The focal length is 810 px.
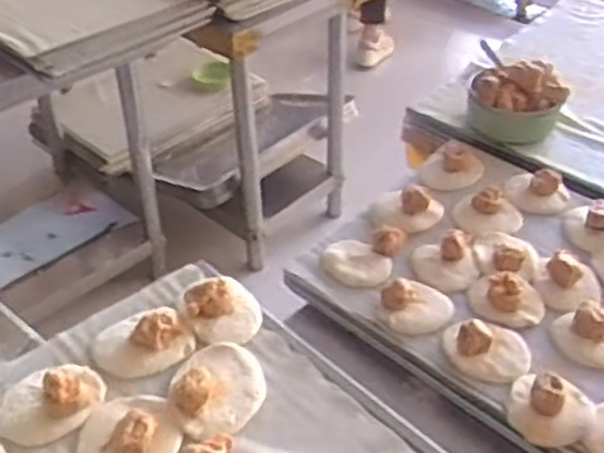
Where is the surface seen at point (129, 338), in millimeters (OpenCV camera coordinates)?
(-171, 112, 809)

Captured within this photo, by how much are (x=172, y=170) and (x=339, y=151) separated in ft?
1.651

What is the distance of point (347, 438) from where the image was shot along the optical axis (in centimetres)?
73.5

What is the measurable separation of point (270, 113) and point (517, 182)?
1.338m

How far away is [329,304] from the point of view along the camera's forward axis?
1.008 metres

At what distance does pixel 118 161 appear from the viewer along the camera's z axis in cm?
225.4

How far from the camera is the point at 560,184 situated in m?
1.131

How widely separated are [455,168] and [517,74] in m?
0.167

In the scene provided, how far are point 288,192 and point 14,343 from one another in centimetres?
117.3

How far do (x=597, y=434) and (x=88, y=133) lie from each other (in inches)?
75.85

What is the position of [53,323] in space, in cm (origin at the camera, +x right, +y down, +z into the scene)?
(-59.9, 23.4, 196.8)

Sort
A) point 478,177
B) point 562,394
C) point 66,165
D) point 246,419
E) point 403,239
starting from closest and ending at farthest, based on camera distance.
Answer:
point 246,419
point 562,394
point 403,239
point 478,177
point 66,165

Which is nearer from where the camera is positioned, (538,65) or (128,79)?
(538,65)

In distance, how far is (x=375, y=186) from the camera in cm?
237.1

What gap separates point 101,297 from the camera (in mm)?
2042

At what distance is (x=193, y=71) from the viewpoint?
2.552 metres

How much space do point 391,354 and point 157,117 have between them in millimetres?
1564

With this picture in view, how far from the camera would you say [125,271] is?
81.10 inches

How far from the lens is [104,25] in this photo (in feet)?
5.192

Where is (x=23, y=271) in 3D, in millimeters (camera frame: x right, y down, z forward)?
(-703, 114, 2060)

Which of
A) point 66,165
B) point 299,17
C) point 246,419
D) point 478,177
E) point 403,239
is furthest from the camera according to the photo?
point 66,165

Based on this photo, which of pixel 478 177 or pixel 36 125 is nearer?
pixel 478 177

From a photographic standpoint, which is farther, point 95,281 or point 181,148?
point 181,148
